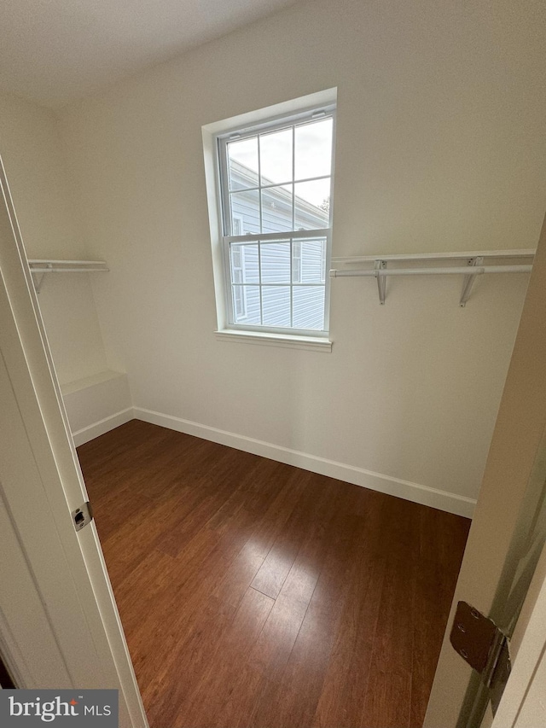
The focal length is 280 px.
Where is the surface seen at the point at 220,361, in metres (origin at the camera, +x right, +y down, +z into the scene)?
(-0.42, -0.02, 2.25)

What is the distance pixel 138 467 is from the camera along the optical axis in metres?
2.19

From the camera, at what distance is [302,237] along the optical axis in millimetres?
1825

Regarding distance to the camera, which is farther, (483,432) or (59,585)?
(483,432)

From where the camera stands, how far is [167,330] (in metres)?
2.40

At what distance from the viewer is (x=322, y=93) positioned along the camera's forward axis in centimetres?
147

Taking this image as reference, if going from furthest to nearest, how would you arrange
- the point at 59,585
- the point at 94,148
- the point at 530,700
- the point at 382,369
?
1. the point at 94,148
2. the point at 382,369
3. the point at 59,585
4. the point at 530,700

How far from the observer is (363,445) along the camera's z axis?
1.88m

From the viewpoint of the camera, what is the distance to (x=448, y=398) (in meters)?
1.57

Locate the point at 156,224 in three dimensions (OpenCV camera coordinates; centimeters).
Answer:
(-89, -107, 213)

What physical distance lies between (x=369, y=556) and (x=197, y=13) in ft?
9.61

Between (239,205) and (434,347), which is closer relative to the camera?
(434,347)

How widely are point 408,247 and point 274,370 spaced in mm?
1125

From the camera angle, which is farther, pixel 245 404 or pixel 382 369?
pixel 245 404

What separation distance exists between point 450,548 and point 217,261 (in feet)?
7.48

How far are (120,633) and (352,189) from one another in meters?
1.99

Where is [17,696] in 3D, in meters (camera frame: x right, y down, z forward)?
(-0.50, 0.66, 0.55)

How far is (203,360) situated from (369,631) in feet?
6.24

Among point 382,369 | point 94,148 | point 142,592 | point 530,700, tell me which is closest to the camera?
point 530,700

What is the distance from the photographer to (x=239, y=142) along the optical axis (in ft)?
6.15

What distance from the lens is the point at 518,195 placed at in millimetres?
1225

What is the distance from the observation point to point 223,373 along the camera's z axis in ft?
7.44

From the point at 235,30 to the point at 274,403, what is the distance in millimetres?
2215
